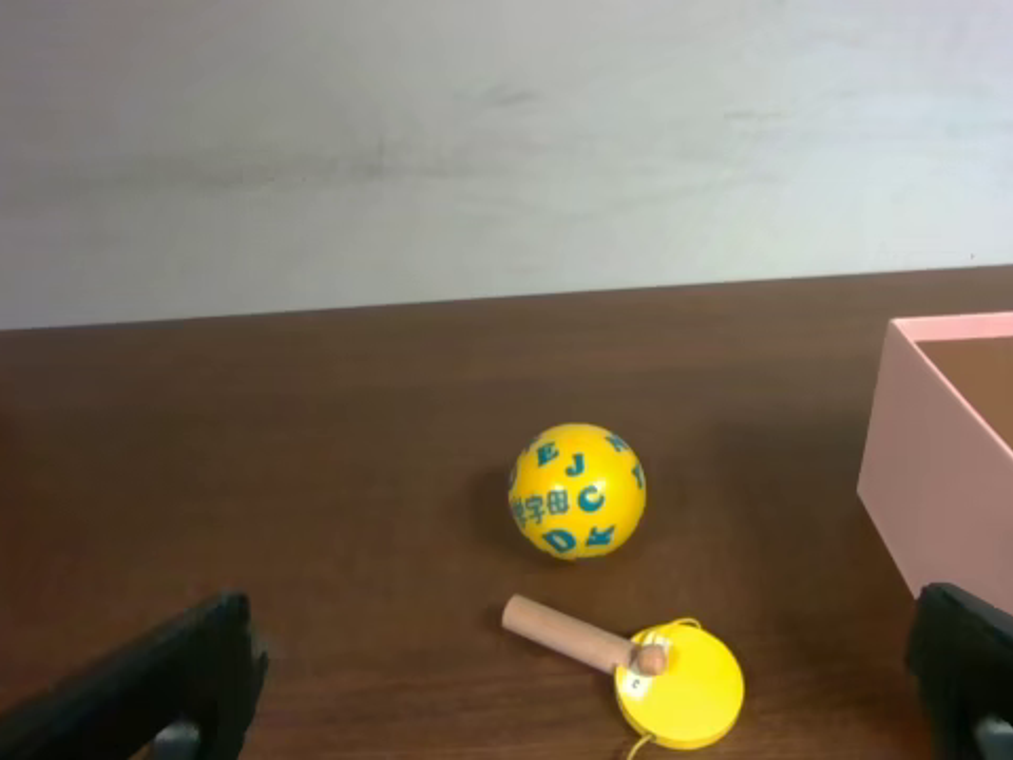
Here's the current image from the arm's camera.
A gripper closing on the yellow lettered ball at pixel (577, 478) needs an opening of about 0.07 m.
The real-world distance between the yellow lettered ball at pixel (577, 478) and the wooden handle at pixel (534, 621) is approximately 0.07 m.
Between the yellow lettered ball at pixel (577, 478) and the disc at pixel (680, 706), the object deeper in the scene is the yellow lettered ball.
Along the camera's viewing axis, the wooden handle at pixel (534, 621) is 0.29 m out.
